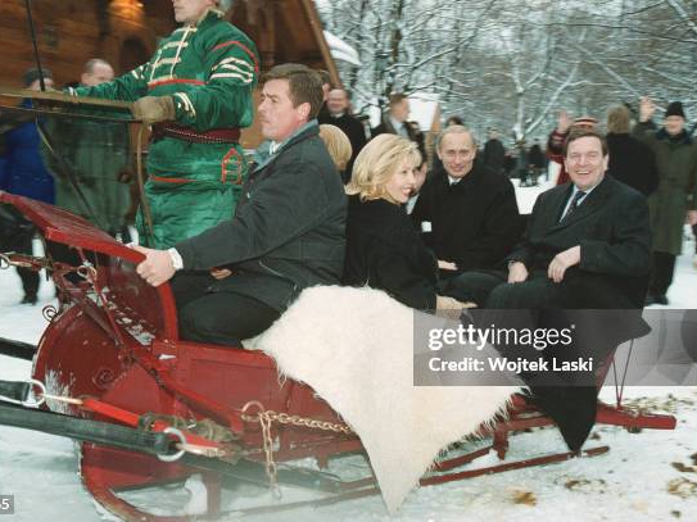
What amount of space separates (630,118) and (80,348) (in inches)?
191

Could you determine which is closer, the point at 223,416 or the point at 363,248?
the point at 223,416

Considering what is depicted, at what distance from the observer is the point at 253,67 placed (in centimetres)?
299

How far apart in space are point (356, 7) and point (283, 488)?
15279 millimetres

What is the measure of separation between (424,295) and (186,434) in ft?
3.47

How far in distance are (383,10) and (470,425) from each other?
15.4 m

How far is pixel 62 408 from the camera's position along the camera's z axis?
8.51 ft

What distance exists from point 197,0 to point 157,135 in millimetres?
548

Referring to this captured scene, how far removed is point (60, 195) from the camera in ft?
9.46

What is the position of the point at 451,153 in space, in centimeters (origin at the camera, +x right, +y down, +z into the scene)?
(54, -57, 409)

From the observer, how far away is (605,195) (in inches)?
128

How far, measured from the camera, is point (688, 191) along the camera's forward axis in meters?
7.17

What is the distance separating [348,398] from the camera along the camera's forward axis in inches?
97.0

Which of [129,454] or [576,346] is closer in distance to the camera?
[129,454]

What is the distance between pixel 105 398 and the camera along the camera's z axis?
7.74ft

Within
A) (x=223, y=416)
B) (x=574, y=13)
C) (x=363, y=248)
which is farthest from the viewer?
(x=574, y=13)

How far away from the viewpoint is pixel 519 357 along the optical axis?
302 centimetres

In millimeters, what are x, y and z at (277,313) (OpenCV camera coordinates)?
(-238, 177, 2615)

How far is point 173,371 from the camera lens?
2398 mm

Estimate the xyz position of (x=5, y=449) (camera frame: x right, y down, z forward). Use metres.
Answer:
(-1.43, 0.79, 3.23)

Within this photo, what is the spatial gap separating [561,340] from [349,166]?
12.9 feet

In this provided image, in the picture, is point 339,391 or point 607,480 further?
point 607,480

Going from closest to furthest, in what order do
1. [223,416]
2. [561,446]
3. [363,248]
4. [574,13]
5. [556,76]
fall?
1. [223,416]
2. [363,248]
3. [561,446]
4. [574,13]
5. [556,76]
